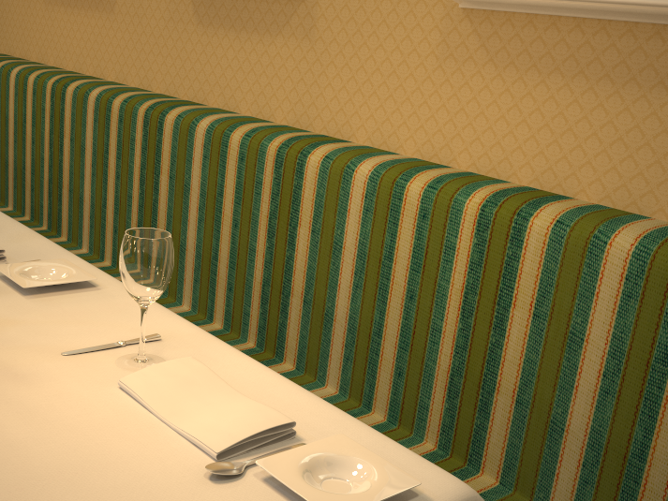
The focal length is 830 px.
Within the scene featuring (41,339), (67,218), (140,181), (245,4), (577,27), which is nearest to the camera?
(41,339)

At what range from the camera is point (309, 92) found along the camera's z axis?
2.61m

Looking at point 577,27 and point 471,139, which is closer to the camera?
point 577,27

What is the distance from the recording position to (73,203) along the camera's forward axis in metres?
3.47

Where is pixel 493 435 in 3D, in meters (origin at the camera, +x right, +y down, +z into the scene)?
(0.38, 0.44, 1.96)

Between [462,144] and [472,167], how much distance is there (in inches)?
2.7

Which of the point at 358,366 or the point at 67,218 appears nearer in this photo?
the point at 358,366

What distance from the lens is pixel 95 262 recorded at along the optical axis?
329 cm

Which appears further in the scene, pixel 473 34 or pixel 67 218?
pixel 67 218

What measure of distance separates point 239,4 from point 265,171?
0.68m

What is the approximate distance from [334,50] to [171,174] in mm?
762

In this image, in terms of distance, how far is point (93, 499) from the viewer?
3.28 ft

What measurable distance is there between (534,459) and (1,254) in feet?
4.23

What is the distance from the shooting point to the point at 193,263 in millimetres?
2842

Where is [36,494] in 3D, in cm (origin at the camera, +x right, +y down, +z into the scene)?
(-36, 30, 99)

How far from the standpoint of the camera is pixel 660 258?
163 centimetres

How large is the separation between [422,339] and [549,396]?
0.38 meters

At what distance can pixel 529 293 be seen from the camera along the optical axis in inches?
72.8

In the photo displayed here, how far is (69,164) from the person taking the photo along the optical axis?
11.4 ft

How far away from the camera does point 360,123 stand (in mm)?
2457

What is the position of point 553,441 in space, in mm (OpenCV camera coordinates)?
(489, 426, 1834)

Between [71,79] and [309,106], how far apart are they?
4.50 ft

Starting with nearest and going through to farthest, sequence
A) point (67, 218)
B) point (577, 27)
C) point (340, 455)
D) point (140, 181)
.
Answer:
point (340, 455), point (577, 27), point (140, 181), point (67, 218)
